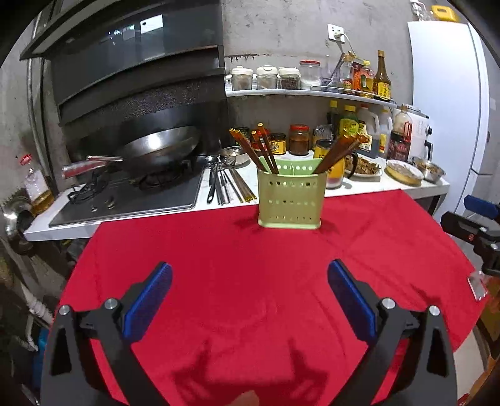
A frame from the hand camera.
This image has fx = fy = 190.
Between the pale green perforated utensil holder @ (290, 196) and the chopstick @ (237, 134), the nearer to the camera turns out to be the chopstick.
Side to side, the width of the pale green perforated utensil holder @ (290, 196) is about 132mm.
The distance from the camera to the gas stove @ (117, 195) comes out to 593mm.
